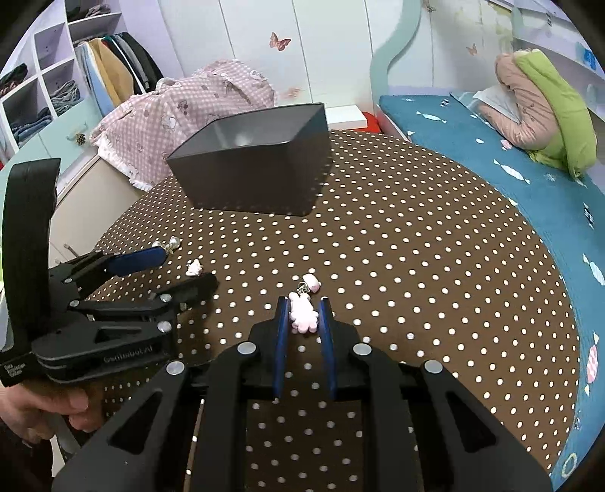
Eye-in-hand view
real distance pixel <407, 67> to the pink bear charm at <301, 314> (centimeters)	154.1
the pink bear charm at <301, 314> vs pixel <407, 67> nearer	pink bear charm at <301, 314>
pixel <117, 318> camera distance (centimeters)	8.9
pixel <363, 111> to pixel <469, 189> straight line (centimeters)	138.2
